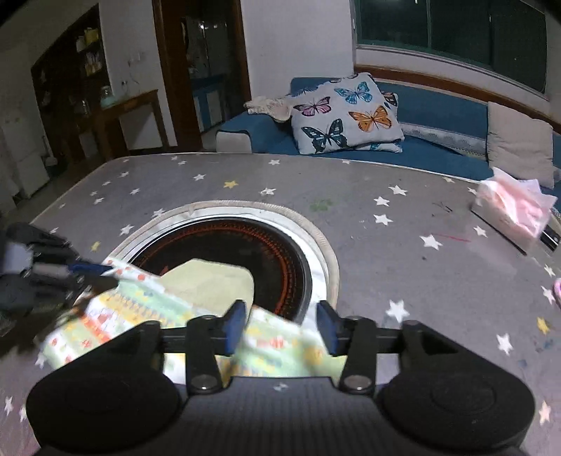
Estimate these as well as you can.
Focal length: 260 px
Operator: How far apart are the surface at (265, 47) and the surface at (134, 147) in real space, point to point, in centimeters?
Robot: Best guess: 182.6 cm.
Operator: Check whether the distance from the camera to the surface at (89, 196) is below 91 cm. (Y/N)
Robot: Y
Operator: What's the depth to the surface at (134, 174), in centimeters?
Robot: The depth is 52.7 cm.
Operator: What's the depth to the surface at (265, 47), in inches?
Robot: Around 58.6 in.
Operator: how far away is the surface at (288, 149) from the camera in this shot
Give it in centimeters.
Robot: That's 131.7 cm.
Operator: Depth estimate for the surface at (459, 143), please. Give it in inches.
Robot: Roughly 51.3 in.
